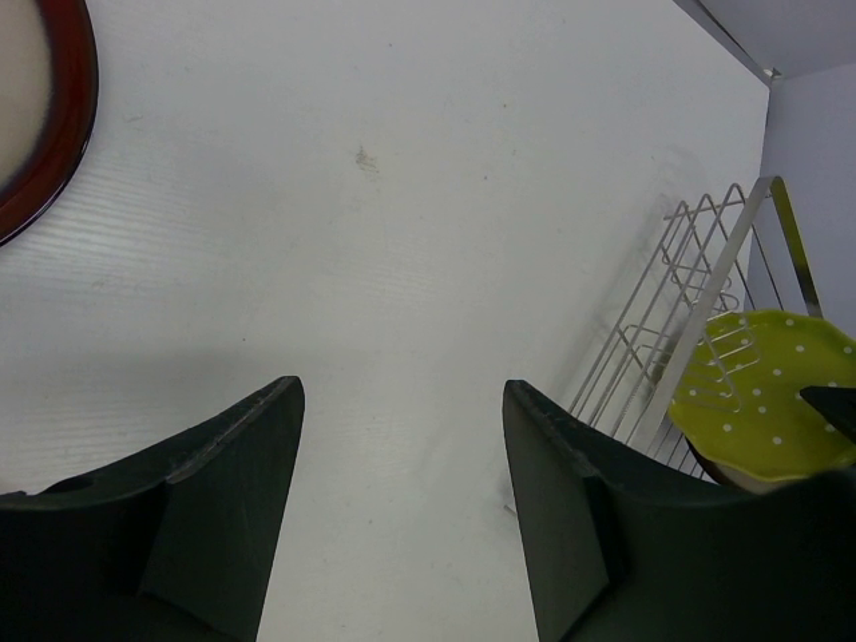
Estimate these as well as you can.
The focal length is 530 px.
[INFO] the red-rimmed plate at pixel (36, 181) sideways distance from gripper: left: 16.1 centimetres
[INFO] remaining fingertip advance to the red-rimmed plate at pixel (36, 181): 10.7 centimetres
